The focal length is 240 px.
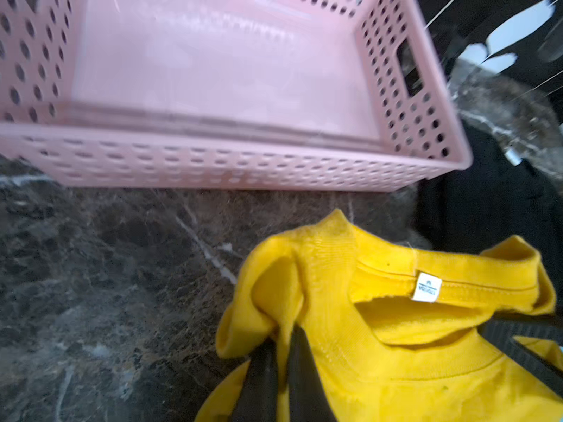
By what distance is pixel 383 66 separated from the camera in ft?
0.946

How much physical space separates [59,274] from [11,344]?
0.128 feet

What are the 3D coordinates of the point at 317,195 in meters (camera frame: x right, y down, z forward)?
(0.037, -0.015, 0.238)

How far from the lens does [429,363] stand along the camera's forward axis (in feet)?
0.458

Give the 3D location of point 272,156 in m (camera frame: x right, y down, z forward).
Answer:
(-0.006, -0.034, 0.155)

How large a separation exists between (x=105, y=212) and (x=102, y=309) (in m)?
0.063

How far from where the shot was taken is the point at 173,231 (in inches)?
7.23

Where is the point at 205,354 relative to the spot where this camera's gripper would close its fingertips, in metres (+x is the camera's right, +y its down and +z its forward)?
(-0.055, 0.047, 0.075)

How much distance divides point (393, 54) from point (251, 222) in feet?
0.824

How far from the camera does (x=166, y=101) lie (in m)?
0.207

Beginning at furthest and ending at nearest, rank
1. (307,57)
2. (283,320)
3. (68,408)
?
1. (307,57)
2. (68,408)
3. (283,320)

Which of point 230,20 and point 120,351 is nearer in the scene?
point 120,351

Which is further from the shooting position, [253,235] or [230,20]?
[230,20]

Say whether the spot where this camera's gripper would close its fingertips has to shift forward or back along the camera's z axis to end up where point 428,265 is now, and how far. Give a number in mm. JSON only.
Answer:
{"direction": "forward", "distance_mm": 33}

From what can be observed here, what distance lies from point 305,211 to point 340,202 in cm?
4.4

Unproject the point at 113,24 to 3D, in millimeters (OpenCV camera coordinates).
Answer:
(-151, -157, 209)

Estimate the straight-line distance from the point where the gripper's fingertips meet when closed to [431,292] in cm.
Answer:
8.8

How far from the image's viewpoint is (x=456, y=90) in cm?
41.2

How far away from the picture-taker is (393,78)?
0.904 ft

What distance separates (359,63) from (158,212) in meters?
0.313

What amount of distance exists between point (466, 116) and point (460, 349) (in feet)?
1.329

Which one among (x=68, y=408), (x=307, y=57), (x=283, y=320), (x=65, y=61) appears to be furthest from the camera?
(x=307, y=57)

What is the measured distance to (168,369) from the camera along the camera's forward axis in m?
0.161

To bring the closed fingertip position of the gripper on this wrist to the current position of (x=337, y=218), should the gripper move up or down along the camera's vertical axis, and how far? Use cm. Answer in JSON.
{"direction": "up", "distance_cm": 4.5}

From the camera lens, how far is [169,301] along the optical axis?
17.1 cm

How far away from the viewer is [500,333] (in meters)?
0.136

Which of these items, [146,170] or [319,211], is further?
[319,211]
